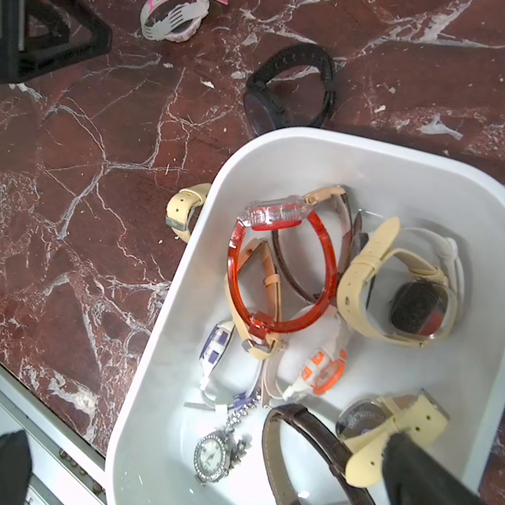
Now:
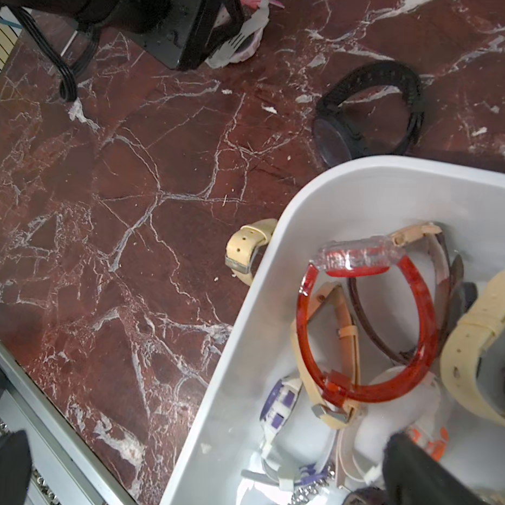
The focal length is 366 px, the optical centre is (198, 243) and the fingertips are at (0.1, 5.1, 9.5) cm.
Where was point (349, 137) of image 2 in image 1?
[274, 111]
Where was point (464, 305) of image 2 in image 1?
[358, 251]
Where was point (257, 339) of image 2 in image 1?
[194, 290]
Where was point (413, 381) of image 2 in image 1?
[318, 312]
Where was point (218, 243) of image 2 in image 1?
[161, 207]
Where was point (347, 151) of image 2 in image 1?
[272, 123]
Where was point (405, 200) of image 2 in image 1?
[317, 166]
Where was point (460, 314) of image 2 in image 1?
[354, 257]
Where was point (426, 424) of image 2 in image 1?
[329, 347]
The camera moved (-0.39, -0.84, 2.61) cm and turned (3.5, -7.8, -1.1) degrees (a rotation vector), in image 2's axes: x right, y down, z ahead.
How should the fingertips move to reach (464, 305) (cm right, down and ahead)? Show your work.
Same point in image 1: (358, 251)
Lens distortion: small
With the camera's turn undone = (358, 251) rotated by (-3.5, 7.8, 1.1) degrees = (422, 279)
Disparity in x = 422 − 464 = -42 px
Pixels from centre = 422 − 198 = 224 px
Depth = (focal length × move right − pixels from centre × move ahead) ÷ disparity = (366 × (-0.39) − 224 × 2.61) ÷ (-42) = (-142.74 − 584.64) ÷ (-42) = -727.38 ÷ (-42) = 17.3 cm
Right of the camera = (x − centre x) × depth ÷ focal length = (464 − 198) × 17.3 ÷ 366 = 12.6 cm
Down from the camera = (y − centre y) × depth ÷ focal length = (305 − 243) × 17.3 ÷ 366 = 2.9 cm
From the fingertips = (right, down, depth) − fingertips = (12.6, 2.9, 17.3) − (0.1, 5.1, 9.5) = (12.5, -2.2, 7.8) cm
Between the fingers? no
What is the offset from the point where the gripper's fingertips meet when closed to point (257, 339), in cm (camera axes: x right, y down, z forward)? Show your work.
Same point in image 1: (194, 290)
Lens distortion: small, but non-square pixels can throw off triangulation
Depth ≈ 20.0 cm
Right of the camera ≈ 3.2 cm
Down from the camera ≈ 4.9 cm
From the fingertips = (right, down, depth) − fingertips = (3.2, 4.9, 20.0) − (0.1, 5.1, 9.5) = (3.1, -0.2, 10.5) cm
Between the fingers? no
